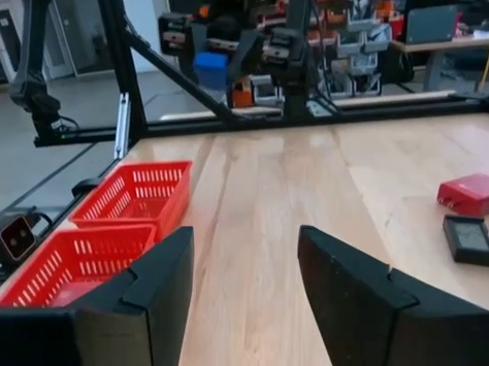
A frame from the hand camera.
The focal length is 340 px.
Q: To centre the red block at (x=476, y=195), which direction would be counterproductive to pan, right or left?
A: Left.
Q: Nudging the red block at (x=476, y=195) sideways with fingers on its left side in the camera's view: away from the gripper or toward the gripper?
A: Away from the gripper.
